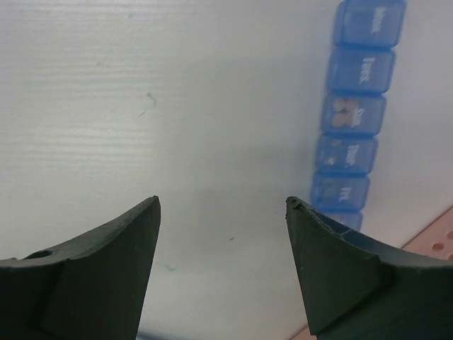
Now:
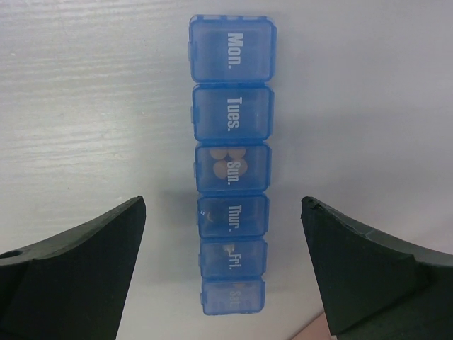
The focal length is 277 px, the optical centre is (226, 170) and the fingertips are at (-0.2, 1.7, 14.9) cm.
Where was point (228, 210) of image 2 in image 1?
[347, 149]
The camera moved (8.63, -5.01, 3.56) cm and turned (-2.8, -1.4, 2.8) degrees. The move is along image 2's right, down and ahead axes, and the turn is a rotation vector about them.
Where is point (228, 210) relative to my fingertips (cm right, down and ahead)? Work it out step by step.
Same point in image 1: (347, 149)
Lens distortion: small
Without the rotation = (347, 149) rotated by (2.8, 1.4, -2.8) degrees = (354, 129)
Disparity in x = 354 − 228 = 126 px
Pixels from centre = 354 − 226 = 128 px
Depth = (focal length × move right − pixels from centre × move ahead) ÷ disparity = (277 × 8.63 − 128 × 3.56) ÷ 126 = (2390.51 − 455.68) ÷ 126 = 1934.83 ÷ 126 = 15.4 cm
Right of the camera = (x − centre x) × depth ÷ focal length = (228 − 226) × 15.4 ÷ 277 = 0.1 cm
Down from the camera = (y − centre y) × depth ÷ focal length = (210 − 170) × 15.4 ÷ 277 = 2.2 cm
From the fingertips = (right, down, depth) − fingertips = (0.1, 2.2, 15.4) − (-0.2, 1.7, 14.9) = (0.3, 0.5, 0.5) cm
Is that point where the fingertips would close? yes
